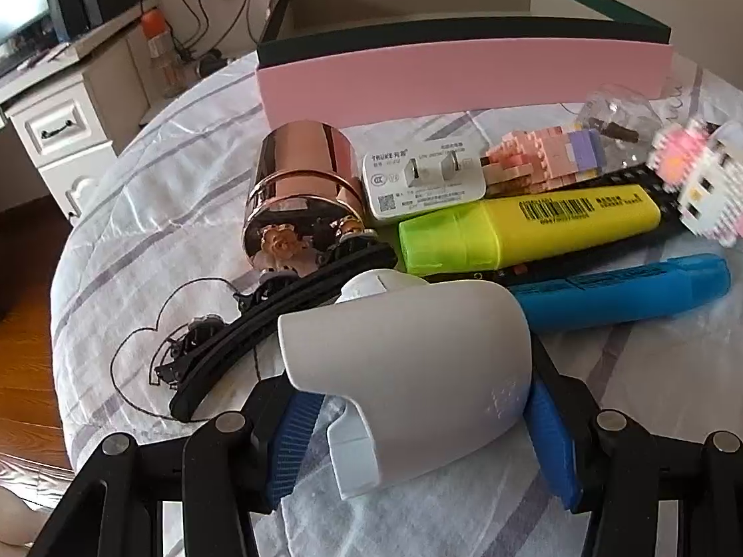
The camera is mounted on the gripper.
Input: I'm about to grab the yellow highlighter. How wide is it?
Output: approx. 2.3 cm
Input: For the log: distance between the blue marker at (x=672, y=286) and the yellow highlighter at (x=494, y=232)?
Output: approx. 6.4 cm
